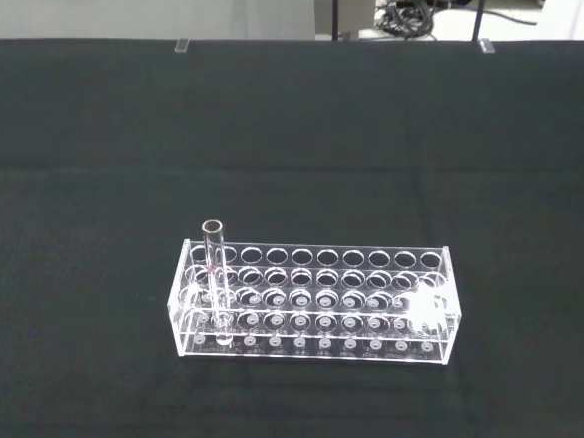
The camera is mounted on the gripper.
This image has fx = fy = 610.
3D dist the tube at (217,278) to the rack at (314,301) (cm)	9.9
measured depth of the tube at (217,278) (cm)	52.2
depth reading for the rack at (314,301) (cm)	56.5
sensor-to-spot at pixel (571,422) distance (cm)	52.5
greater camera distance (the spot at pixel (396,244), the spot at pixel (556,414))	spot at pixel (396,244)
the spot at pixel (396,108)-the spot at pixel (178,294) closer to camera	spot at pixel (178,294)
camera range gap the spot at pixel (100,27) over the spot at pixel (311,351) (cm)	119.9
